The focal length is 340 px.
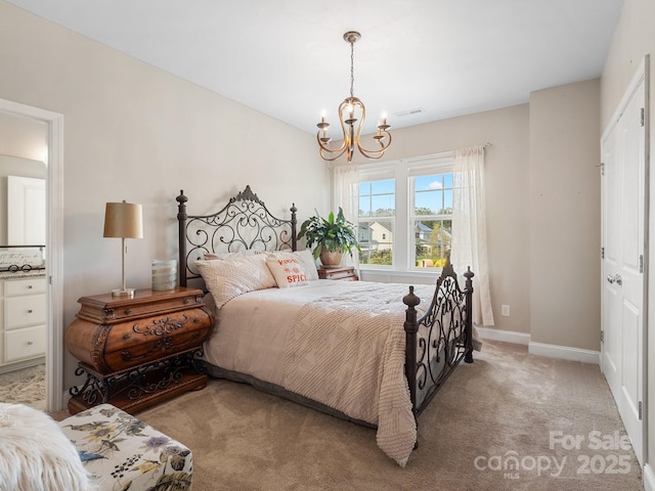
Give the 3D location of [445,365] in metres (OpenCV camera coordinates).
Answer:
(0.93, 0.95, 2.68)

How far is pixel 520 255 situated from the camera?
12.5 ft

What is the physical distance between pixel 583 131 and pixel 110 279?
14.5ft

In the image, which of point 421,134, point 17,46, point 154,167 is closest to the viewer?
point 17,46

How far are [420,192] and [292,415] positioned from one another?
10.9 ft

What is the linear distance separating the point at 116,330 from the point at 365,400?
1.62 m

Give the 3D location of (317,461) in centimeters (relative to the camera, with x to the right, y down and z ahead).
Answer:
(-5, 116, 182)

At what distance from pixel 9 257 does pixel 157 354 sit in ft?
7.90

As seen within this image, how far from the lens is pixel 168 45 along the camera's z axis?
8.78 feet

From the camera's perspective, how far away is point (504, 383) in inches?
110

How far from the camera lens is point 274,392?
8.26 ft

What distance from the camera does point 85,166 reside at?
2533 mm

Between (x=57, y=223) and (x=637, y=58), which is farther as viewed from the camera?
(x=57, y=223)

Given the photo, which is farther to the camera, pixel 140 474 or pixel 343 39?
pixel 343 39

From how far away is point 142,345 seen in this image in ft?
7.54

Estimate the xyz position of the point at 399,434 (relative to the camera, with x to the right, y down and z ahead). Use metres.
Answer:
(0.37, 0.98, 1.76)

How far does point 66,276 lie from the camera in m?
2.43

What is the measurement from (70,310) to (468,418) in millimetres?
2868

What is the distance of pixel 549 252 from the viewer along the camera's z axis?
342 centimetres

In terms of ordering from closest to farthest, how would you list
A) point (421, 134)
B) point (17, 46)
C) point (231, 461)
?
point (231, 461), point (17, 46), point (421, 134)

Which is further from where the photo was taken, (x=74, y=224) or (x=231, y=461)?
(x=74, y=224)

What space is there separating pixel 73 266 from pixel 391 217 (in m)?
3.67

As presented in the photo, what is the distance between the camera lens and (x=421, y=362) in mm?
2062
